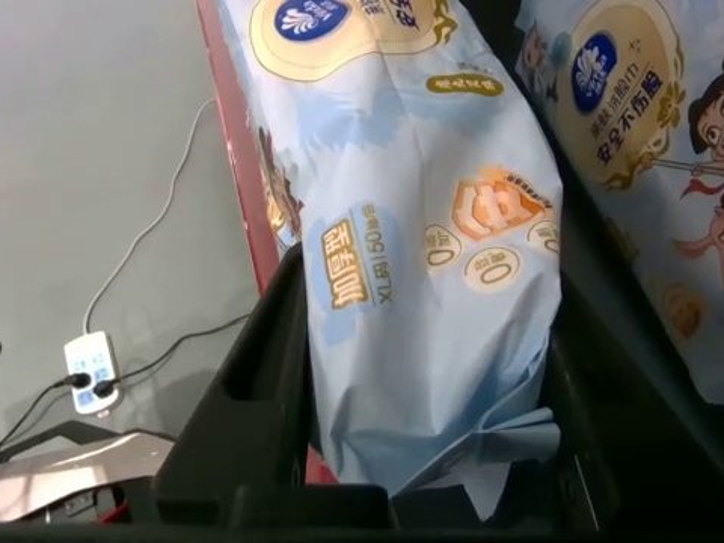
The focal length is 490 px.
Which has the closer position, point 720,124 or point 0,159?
point 720,124

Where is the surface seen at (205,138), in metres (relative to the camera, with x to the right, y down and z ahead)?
(-0.425, -0.364, 1.355)

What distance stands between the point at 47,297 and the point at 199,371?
1.460 feet

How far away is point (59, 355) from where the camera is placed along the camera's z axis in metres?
1.146

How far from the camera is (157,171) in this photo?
4.322 ft

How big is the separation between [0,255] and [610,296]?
57.90 inches

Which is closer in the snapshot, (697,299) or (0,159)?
(697,299)

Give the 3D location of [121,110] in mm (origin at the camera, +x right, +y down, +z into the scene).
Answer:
(-682, -456, 1409)

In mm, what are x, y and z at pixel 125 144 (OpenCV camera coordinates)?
(-647, -350, 1365)

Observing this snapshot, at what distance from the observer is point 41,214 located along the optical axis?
51.33 inches

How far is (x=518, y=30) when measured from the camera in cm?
27.5

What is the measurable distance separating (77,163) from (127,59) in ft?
1.224

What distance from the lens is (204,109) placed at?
138.7cm

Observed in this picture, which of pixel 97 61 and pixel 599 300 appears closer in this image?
pixel 599 300

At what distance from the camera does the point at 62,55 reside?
59.63 inches

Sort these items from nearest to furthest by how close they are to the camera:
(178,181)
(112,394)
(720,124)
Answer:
(720,124) < (112,394) < (178,181)

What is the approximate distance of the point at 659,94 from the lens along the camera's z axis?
177mm

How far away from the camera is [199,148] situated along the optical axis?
1.342 m

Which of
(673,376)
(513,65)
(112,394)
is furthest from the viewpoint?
(112,394)

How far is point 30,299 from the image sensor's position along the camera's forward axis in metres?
1.211

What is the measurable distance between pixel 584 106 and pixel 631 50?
0.035 metres

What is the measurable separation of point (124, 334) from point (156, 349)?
0.299 ft

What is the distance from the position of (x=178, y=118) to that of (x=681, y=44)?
1.406 metres
